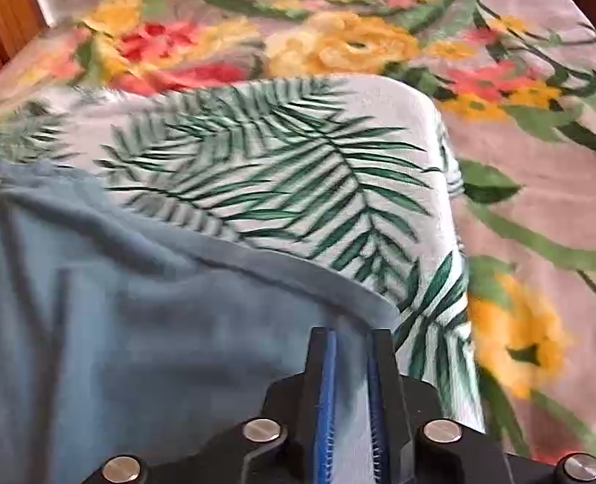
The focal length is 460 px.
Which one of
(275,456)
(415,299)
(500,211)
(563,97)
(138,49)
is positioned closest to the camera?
(275,456)

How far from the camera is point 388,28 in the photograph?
2.861ft

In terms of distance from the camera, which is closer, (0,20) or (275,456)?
(275,456)

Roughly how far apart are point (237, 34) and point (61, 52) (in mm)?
465

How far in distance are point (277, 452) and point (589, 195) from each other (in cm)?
59.1

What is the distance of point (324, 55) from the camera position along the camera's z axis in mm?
837

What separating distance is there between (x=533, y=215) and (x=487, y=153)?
0.403ft

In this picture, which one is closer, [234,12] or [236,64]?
[236,64]

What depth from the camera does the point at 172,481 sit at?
2.73 inches

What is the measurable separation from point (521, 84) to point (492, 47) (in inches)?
5.27

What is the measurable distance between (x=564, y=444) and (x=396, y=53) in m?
0.71

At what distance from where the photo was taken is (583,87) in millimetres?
639

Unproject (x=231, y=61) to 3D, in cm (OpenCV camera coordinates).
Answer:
(-14.0, -36.0, 87.5)

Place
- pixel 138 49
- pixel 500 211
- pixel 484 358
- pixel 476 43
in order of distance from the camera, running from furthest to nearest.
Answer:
1. pixel 138 49
2. pixel 476 43
3. pixel 500 211
4. pixel 484 358

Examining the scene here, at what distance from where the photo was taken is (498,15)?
829 mm

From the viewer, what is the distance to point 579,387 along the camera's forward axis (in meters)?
0.38

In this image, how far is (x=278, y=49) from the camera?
87.6 centimetres

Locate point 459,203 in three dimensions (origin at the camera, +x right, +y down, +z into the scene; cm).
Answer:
(19.9, -4.8, 54.4)

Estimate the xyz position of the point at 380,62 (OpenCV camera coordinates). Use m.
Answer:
(0.146, -0.330, 0.793)

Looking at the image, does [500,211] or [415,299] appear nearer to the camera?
[415,299]

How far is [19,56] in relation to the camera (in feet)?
3.36

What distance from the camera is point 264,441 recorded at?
7.6 centimetres

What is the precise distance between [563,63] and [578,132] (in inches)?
7.97
